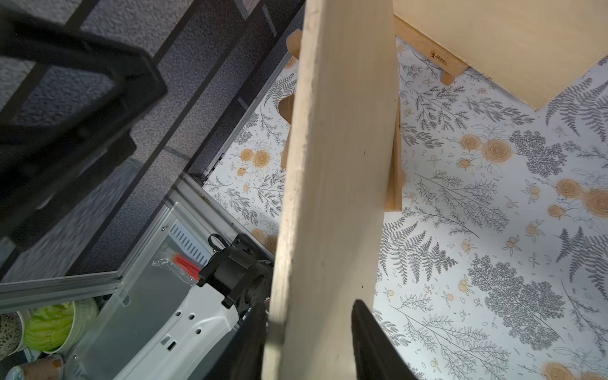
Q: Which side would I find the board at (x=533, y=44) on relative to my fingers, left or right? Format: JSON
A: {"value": "right"}
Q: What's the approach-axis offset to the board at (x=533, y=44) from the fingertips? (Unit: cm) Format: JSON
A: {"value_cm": 29.0}
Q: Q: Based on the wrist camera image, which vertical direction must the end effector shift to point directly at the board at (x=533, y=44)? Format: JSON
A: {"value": "up"}
